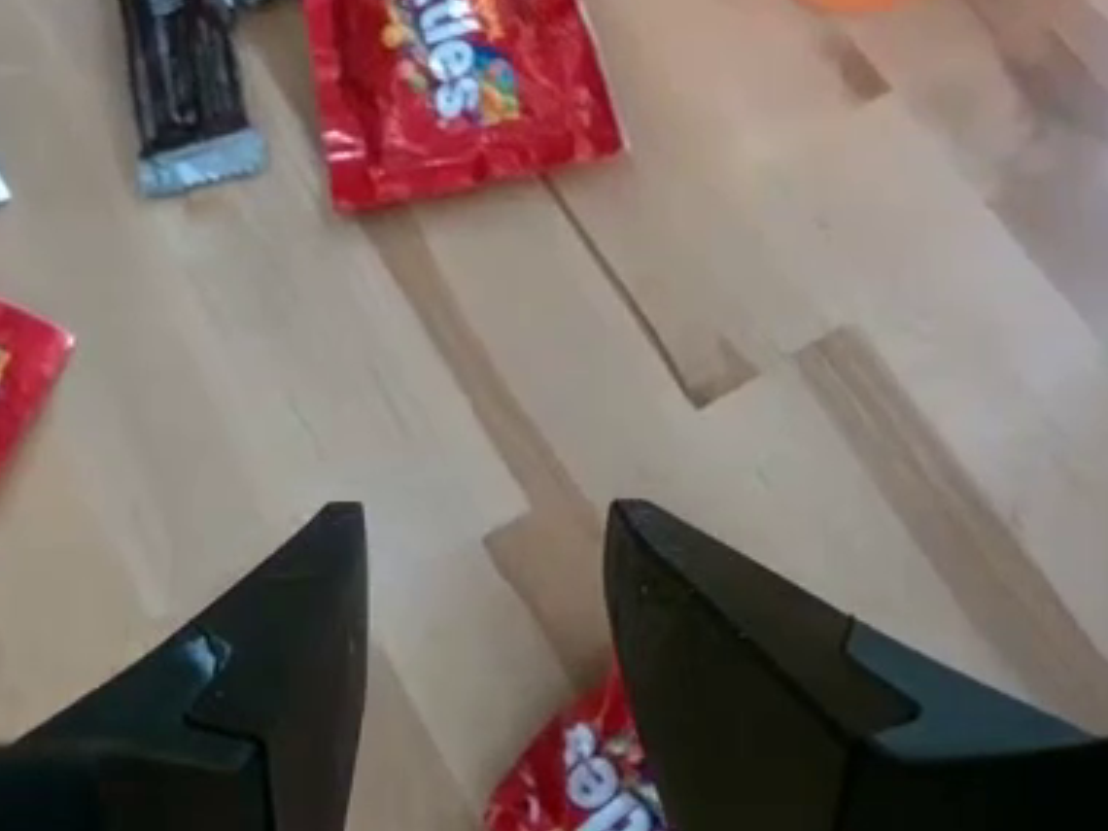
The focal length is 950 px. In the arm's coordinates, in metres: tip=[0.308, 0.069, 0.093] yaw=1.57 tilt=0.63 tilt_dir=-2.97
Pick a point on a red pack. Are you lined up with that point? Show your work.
Red pack: at (587, 820)
Where the gripper would land if lowered vertically: (527, 595)
Offset right in the picture ~ 0.011 m
Offset up in the picture ~ -0.044 m
Picture right, in the arm's axes = (cos(yaw), sin(yaw)) = (cos(1.57), sin(1.57)) = (0.001, 1.000)
Picture up, in the arm's axes = (-sin(yaw), cos(yaw)) = (-1.000, 0.001)
Move = offset right * picture right + offset up * picture up = 0.011 * (0.001, 1.000) + (-0.044) * (-1.000, 0.001) = (0.044, 0.011) m
Target = tip + move = (0.308, 0.069) + (0.044, 0.011) = (0.352, 0.080) m
Distance to move = sqrt(0.044**2 + 0.011**2) = 0.045 m
Lined up (within 0.02 m)? 0.045 >= 0.02, so no
